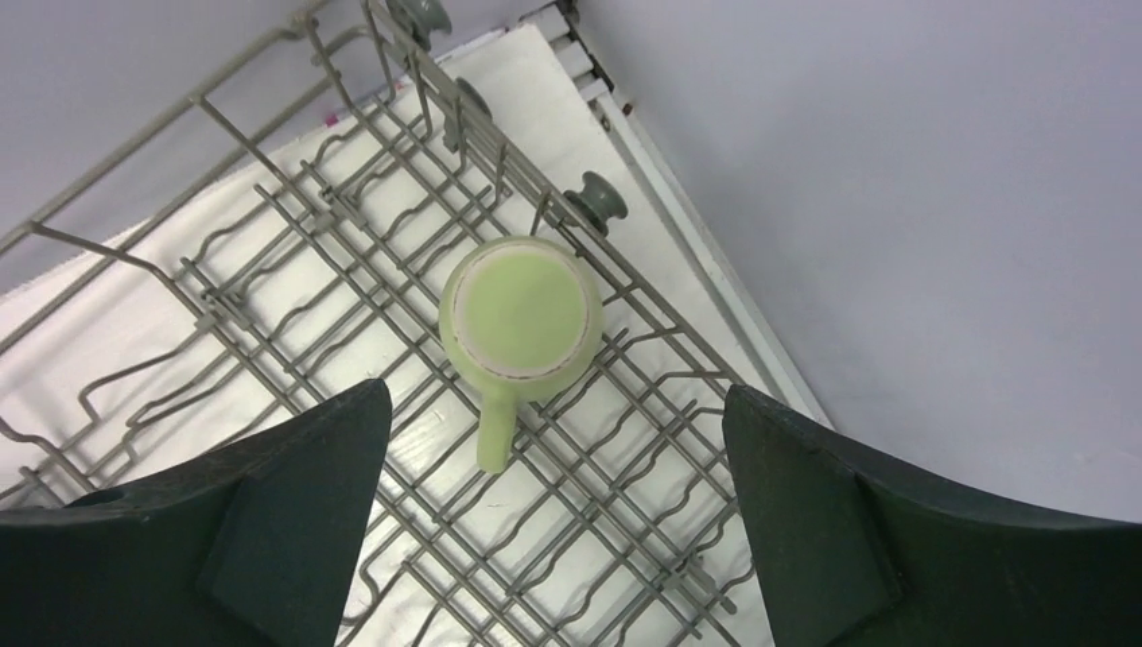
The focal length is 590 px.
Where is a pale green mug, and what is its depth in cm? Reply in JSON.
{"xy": [521, 303], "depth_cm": 23.5}
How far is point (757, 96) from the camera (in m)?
0.30
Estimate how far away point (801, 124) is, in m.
0.28
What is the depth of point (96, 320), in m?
0.32
